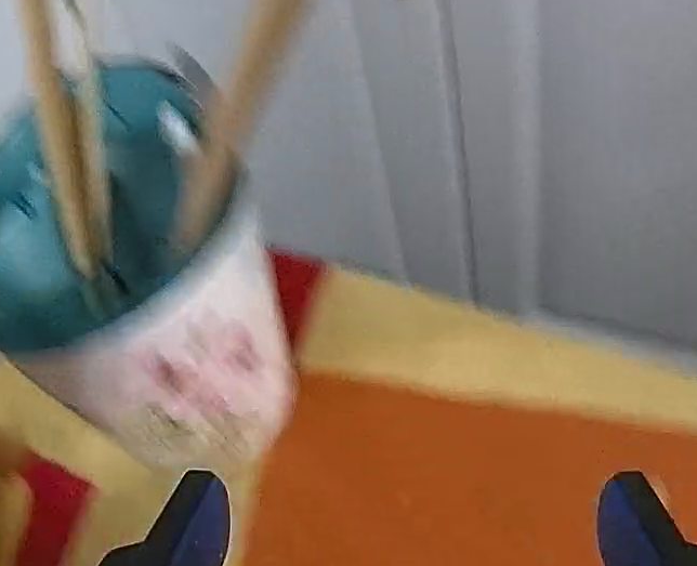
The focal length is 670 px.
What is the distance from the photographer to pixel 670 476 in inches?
9.37

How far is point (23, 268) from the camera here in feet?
0.845

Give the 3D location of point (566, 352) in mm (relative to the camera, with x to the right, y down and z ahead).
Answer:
(98, 31, 287)

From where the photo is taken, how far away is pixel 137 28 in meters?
0.683

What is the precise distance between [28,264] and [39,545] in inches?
5.24

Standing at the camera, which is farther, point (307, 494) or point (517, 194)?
point (517, 194)

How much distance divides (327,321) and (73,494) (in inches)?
6.02

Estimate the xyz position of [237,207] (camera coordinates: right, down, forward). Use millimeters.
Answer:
(-37, -25, 218)

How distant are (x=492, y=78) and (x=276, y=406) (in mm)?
369

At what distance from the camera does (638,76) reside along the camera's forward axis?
46.5 cm

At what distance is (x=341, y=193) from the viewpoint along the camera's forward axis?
2.464ft

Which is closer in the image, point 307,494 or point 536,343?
point 307,494

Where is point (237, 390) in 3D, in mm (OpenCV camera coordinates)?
(-43, 41, 255)

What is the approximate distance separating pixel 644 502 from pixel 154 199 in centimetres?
22.8

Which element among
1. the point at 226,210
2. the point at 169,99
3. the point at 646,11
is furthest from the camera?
the point at 646,11

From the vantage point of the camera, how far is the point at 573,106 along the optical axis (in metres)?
0.519

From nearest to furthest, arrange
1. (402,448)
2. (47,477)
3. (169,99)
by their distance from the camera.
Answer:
1. (169,99)
2. (402,448)
3. (47,477)

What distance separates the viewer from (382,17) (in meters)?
0.538

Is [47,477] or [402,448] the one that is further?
[47,477]

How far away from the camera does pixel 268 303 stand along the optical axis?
259 millimetres

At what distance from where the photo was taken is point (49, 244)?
0.269 metres

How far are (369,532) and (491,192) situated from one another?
0.450 m

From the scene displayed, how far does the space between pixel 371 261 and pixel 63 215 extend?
22.85 inches
